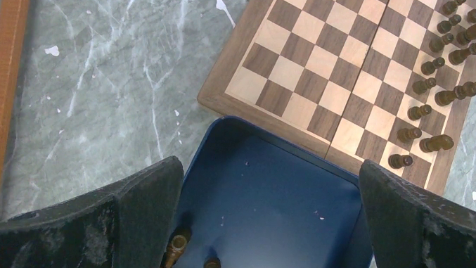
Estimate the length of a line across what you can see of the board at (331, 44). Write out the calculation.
True size ≈ 20.6 cm
Edges: (247, 6), (412, 80)
Apparent size = √((412 − 247)² + (80 − 6)²) = 181 px
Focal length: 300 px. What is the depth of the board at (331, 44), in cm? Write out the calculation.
Depth = focal length × true size ÷ apparent size = 300 × 20.6 ÷ 181 = 34.1 cm
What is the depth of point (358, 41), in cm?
34.7
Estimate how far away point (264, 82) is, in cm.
31.7
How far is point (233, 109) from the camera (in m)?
0.305
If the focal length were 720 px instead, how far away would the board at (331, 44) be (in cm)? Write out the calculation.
Depth = focal length × true size ÷ apparent size = 720 × 20.6 ÷ 181 = 81.9 cm
